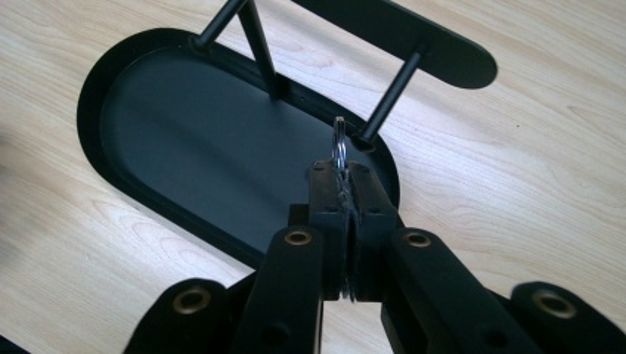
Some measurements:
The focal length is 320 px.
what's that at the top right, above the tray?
It's a flat black shelf with a rounded end, held up by posts.
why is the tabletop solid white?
It isn't, it's light wood-grain.
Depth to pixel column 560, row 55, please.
306 millimeters
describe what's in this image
A black gripper holds a small shiny metal ring in its jaws, with a black two-level rack with rounded ends behind it on a light wood-grain surface.
